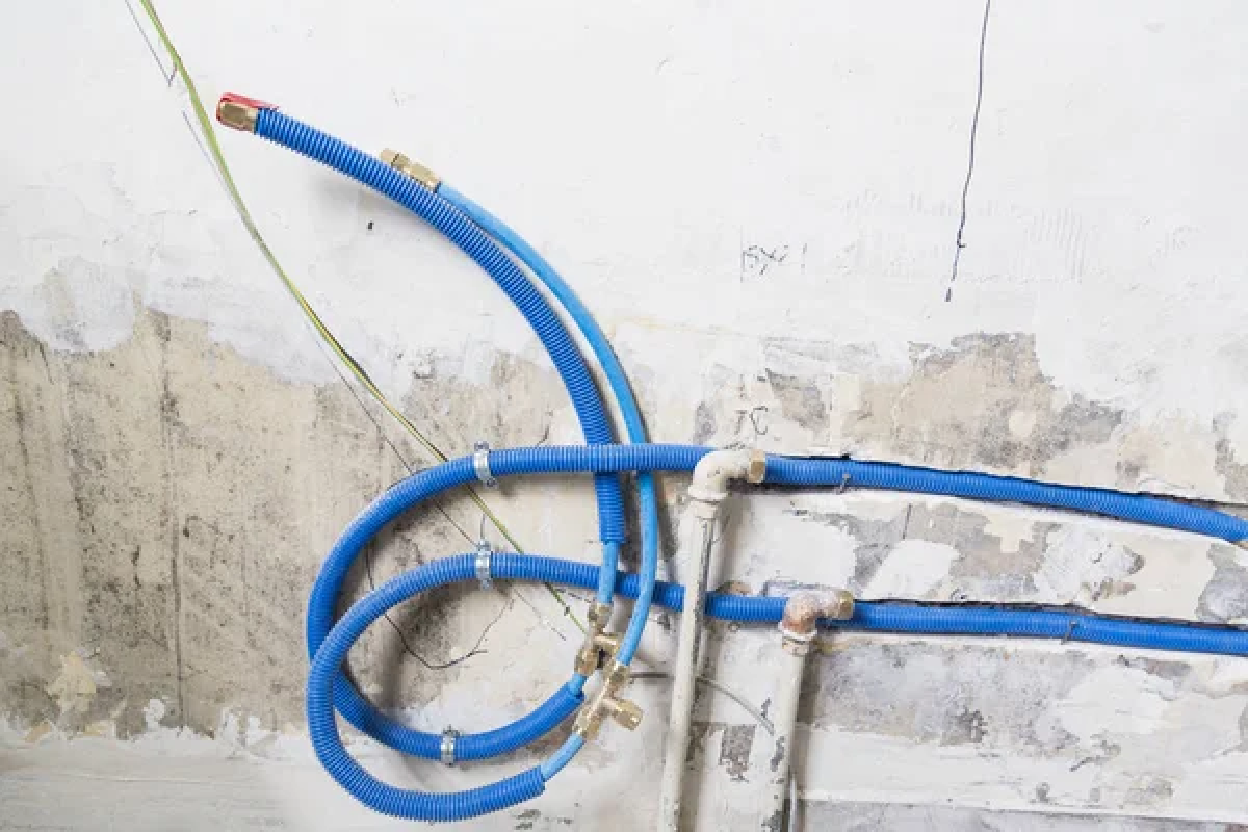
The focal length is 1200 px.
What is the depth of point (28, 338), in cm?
101.0
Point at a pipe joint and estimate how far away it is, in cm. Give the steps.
Location: (722, 477)
Opposite edges: (691, 498), (762, 452)
Size in pixels = sqrt((762 - 691)**2 + (498 - 452)**2) = 85 px
True size ~ 7.0 cm
Distance = focal length * true size / size in pixels = 1200 * 7.0 / 85 = 98.8 cm
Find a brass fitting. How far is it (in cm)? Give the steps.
Location: (608, 706)
Opposite edges: (583, 737), (627, 668)
Size in pixels = sqrt((627 - 583)**2 + (737 - 668)**2) = 82 px
True size ~ 6.7 cm
Distance = focal length * true size / size in pixels = 1200 * 6.7 / 82 = 98.0 cm
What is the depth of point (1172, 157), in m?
0.993
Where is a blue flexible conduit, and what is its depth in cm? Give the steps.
Location: (620, 400)
Opposite edges: (446, 184), (629, 662)
Size in pixels = sqrt((629 - 446)**2 + (662 - 184)**2) = 512 px
True size ~ 42.9 cm
Distance = focal length * true size / size in pixels = 1200 * 42.9 / 512 = 100.5 cm
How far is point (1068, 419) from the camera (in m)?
1.045
